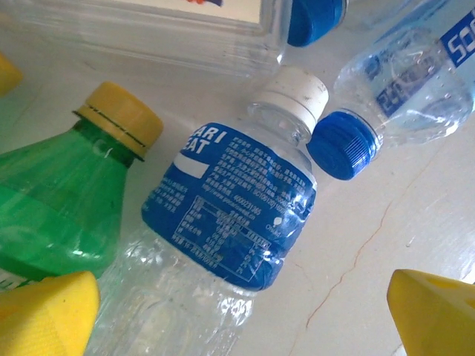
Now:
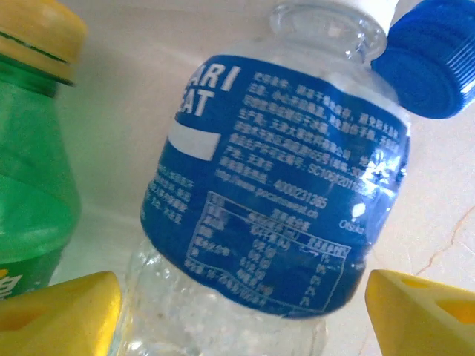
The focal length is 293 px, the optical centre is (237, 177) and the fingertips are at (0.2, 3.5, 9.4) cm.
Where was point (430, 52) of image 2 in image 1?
[336, 142]
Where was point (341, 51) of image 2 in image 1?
[284, 136]
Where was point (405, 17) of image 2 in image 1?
[323, 120]
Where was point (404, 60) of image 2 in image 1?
[323, 144]
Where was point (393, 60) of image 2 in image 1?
[318, 143]
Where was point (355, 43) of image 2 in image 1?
[293, 133]
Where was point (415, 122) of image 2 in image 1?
[331, 180]
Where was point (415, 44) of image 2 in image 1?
[328, 136]
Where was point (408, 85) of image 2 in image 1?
[326, 158]
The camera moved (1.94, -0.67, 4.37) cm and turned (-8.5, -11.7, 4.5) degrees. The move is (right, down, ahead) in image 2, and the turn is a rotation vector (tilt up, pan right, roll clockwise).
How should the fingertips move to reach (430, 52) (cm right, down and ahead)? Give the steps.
Match in image 1: (336, 142)
Lens distortion: small, but the point shifts too little to triangulate reliably
Depth by eye ≈ 7.7 cm
Right of the camera = (x - centre x) × depth / focal length = (430 - 237) × 7.7 / 293 = 5.1 cm
Down from the camera = (y - centre y) × depth / focal length = (52 - 177) × 7.7 / 293 = -3.3 cm
Offset = (right, down, depth) - fingertips = (5.1, -3.3, 7.7) - (0.2, 3.5, 9.4) = (4.9, -6.8, -1.7) cm
Between the fingers? no
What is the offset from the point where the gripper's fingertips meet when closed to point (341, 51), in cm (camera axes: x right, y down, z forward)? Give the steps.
Match in image 1: (284, 136)
Lens distortion: small
Corrected for the turn = (284, 136) rotated by (8.5, 11.7, -4.5) degrees = (346, 80)
Disparity in y = 80 - 51 = 29 px
Pixels from centre = 80 - 177 = -97 px
Depth = (focal length × move down - pixels from centre × move ahead) / disparity = (293 × (-0.67) - (-97) × 4.37) / 29 = (-196.31 - (-423.89)) / 29 = 227.58 / 29 = 7.8 cm
Right of the camera = (x - centre x) × depth / focal length = (341 - 237) × 7.8 / 293 = 2.8 cm
Down from the camera = (y - centre y) × depth / focal length = (51 - 177) × 7.8 / 293 = -3.4 cm
Offset = (right, down, depth) - fingertips = (2.8, -3.4, 7.8) - (0.2, 3.5, 9.4) = (2.6, -6.9, -1.6) cm
Between the fingers? no
